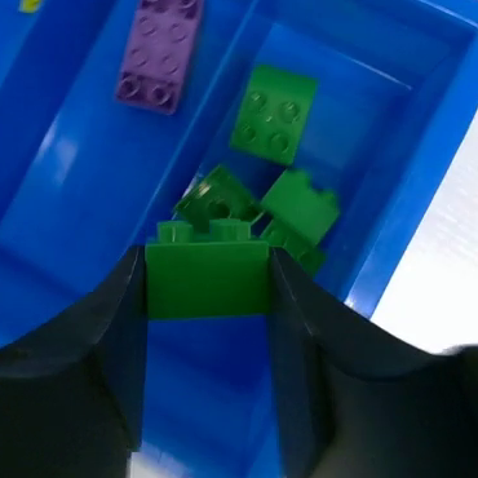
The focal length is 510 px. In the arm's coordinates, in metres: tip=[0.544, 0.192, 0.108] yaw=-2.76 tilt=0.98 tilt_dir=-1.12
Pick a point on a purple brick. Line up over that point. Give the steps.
Purple brick: at (171, 9)
Spot straight below the gripper: (209, 258)
Offset right in the picture ≈ -0.028 m
Offset up in the picture ≈ 0.119 m
Picture right, in the arm's axes = (cos(yaw), sin(yaw)) = (cos(-2.76), sin(-2.76)) = (-0.928, -0.372)
Picture up, in the arm's axes = (-sin(yaw), cos(yaw)) = (0.372, -0.928)
Move = offset right * picture right + offset up * picture up = -0.028 * (-0.928, -0.372) + 0.119 * (0.372, -0.928) = (0.070, -0.100) m
Goal = tip + move = (0.544, 0.192) + (0.070, -0.100) = (0.614, 0.092) m
Length of the move = sqrt(0.070^2 + (-0.100)^2) = 0.122 m
Lined up already (within 0.02 m)? 0.122 >= 0.02, so no
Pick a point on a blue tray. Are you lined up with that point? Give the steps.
Blue tray: at (67, 177)
Spot straight below the gripper: (209, 258)
Offset right in the picture ≈ -0.089 m
Offset up in the picture ≈ 0.040 m
Picture right, in the arm's axes = (cos(yaw), sin(yaw)) = (cos(-2.76), sin(-2.76)) = (-0.928, -0.372)
Picture up, in the arm's axes = (-sin(yaw), cos(yaw)) = (0.372, -0.928)
Move = offset right * picture right + offset up * picture up = -0.089 * (-0.928, -0.372) + 0.040 * (0.372, -0.928) = (0.097, -0.004) m
Goal = tip + move = (0.544, 0.192) + (0.097, -0.004) = (0.641, 0.188) m
Length of the move = sqrt(0.097^2 + (-0.004)^2) = 0.097 m
Lined up (within 0.02 m)? 0.097 >= 0.02, so no
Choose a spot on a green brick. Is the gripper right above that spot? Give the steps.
Green brick: at (274, 113)
Spot straight below the gripper: (209, 258)
Offset right in the picture ≈ 0.021 m
Offset up in the picture ≈ 0.066 m
Picture right, in the arm's axes = (cos(yaw), sin(yaw)) = (cos(-2.76), sin(-2.76)) = (-0.928, -0.372)
Picture up, in the arm's axes = (-sin(yaw), cos(yaw)) = (0.372, -0.928)
Move = offset right * picture right + offset up * picture up = 0.021 * (-0.928, -0.372) + 0.066 * (0.372, -0.928) = (0.005, -0.069) m
Goal = tip + move = (0.544, 0.192) + (0.005, -0.069) = (0.549, 0.123) m
Length of the move = sqrt(0.005^2 + (-0.069)^2) = 0.069 m
Lined up (within 0.02 m)? 0.069 >= 0.02, so no
